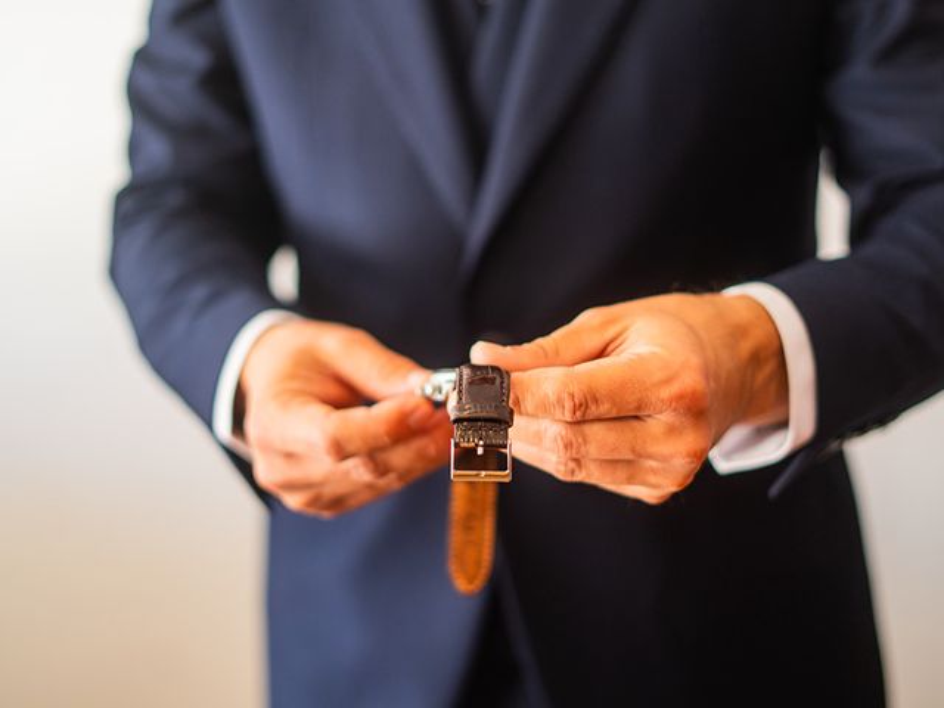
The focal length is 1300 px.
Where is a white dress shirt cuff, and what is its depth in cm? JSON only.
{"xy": [798, 391], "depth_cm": 55.1}
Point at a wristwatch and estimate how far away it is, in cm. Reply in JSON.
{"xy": [474, 465], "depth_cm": 47.1}
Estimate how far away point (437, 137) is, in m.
0.608
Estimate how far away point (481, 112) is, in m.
0.618
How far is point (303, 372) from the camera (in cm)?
57.7
